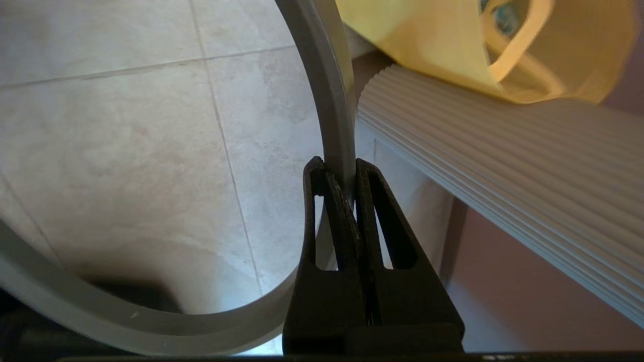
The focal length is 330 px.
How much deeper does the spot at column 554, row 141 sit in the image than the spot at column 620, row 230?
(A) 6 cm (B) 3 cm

A

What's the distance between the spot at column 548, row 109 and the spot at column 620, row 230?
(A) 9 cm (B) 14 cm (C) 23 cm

B

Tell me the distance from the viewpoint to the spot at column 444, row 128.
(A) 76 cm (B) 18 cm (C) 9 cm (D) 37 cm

D

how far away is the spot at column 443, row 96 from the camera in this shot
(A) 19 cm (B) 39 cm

B

